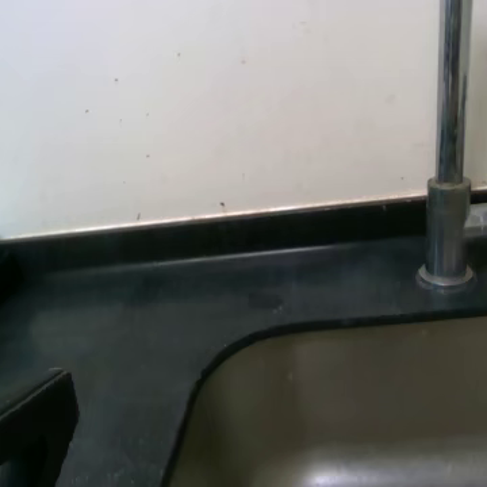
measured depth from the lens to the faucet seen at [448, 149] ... 36.2 cm
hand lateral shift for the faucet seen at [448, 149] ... 12.4 cm to the right
